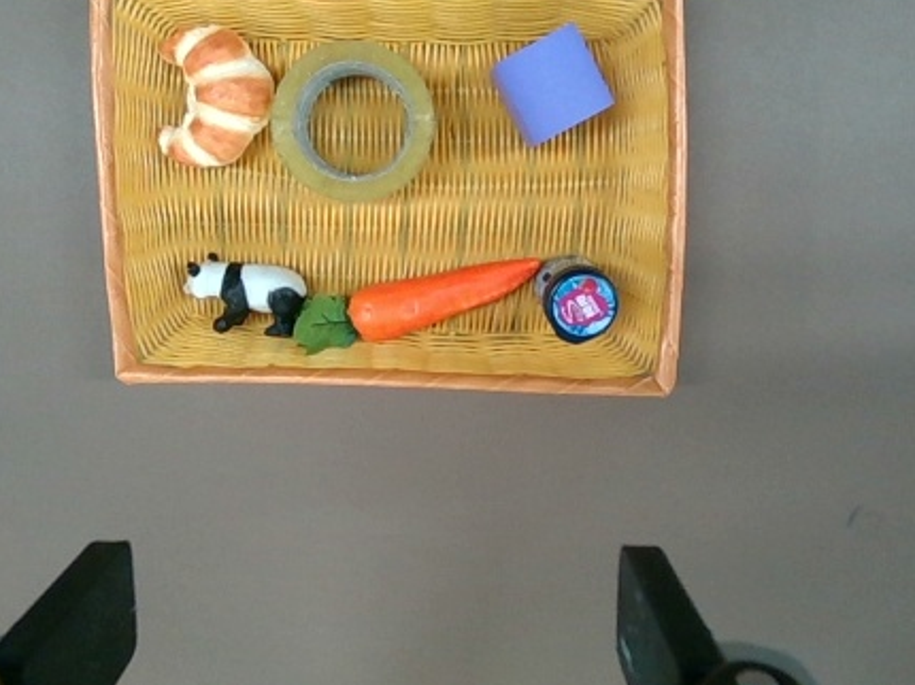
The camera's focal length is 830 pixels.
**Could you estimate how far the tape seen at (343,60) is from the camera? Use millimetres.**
558

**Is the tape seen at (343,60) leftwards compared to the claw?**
Yes.

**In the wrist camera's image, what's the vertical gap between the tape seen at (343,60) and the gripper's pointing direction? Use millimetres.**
up by 178

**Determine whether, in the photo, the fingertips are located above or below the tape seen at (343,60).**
Below.

